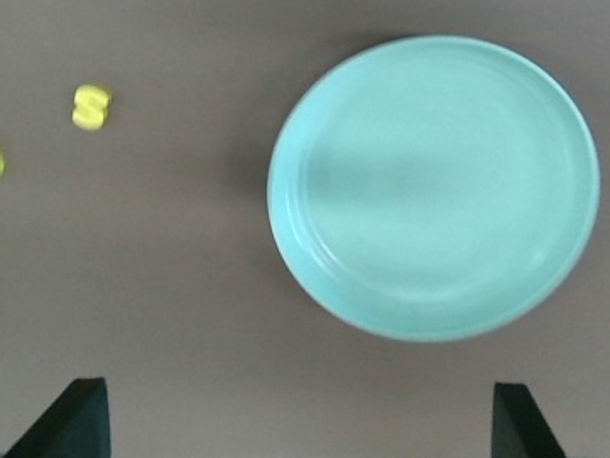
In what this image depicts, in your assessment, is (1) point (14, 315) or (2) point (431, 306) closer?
(2) point (431, 306)

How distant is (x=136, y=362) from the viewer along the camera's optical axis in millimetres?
485

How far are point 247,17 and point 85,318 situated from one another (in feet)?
0.786

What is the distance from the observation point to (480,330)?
423mm

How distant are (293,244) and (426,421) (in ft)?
0.587

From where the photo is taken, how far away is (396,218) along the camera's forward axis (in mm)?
418

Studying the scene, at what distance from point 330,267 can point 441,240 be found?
7.4cm

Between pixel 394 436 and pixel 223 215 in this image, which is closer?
pixel 223 215

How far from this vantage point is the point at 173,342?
0.476 m

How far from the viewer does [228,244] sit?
43.9 cm

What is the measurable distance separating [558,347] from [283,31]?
28.6 cm

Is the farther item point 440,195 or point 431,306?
point 431,306

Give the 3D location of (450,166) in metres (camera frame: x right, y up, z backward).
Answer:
(0.090, 0.039, -0.400)

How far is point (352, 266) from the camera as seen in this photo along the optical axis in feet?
1.419

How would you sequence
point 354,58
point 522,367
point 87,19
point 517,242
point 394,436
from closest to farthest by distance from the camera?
1. point 354,58
2. point 87,19
3. point 517,242
4. point 522,367
5. point 394,436

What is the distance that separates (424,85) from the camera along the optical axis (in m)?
0.378

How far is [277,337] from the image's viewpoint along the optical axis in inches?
18.40

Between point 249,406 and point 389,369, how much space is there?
107 mm

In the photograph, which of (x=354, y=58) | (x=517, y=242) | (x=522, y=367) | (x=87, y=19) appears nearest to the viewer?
(x=354, y=58)

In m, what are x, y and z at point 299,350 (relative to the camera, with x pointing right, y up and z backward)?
(-0.003, -0.084, -0.471)

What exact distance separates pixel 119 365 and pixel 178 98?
204 millimetres

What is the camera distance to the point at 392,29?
37.1 centimetres

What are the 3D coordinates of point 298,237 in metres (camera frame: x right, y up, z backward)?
(-0.004, -0.005, -0.417)
